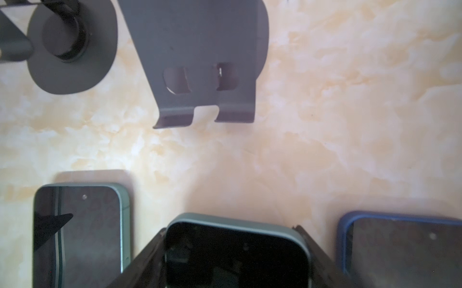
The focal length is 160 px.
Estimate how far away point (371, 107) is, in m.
0.101
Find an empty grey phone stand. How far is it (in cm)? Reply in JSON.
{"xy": [200, 63], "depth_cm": 8.2}
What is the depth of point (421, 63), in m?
0.099
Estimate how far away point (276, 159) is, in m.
0.106
